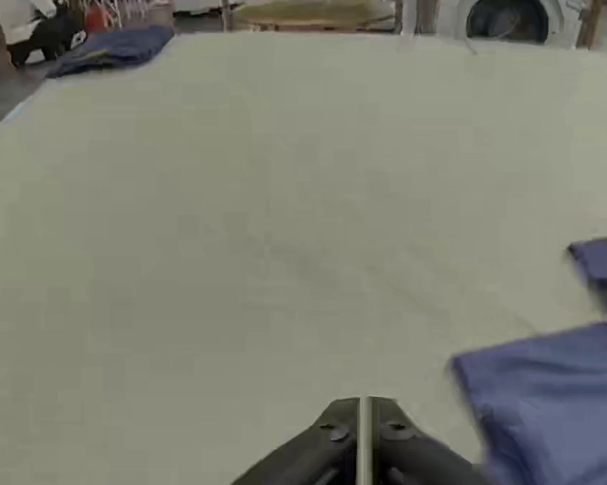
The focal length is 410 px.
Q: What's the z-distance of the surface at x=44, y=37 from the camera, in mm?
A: Depth: 2742 mm.
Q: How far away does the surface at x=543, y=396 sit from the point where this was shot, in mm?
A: That's 273 mm.
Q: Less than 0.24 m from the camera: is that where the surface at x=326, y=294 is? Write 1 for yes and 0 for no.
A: 0
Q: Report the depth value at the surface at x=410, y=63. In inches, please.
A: Maybe 30.3 in.
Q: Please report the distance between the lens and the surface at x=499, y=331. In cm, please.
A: I'd say 32.3 cm.
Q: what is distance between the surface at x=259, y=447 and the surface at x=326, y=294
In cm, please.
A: roughly 14.7 cm
